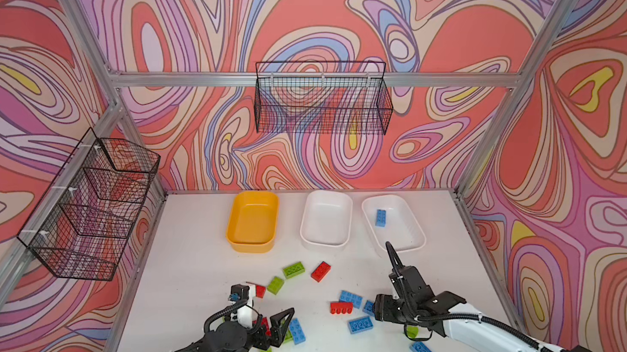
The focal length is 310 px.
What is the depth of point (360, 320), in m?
0.900
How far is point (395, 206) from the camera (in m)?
1.150
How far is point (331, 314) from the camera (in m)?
0.913
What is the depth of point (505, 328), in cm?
52.5
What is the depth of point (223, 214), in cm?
109.8
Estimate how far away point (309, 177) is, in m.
1.254
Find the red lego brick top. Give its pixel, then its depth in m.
(318, 274), 0.991 m
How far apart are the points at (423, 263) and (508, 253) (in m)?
0.275
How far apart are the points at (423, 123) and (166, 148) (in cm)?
91.0
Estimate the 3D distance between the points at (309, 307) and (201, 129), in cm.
70.0
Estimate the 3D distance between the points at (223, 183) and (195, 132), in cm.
24.2
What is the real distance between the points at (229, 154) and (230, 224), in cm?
27.5
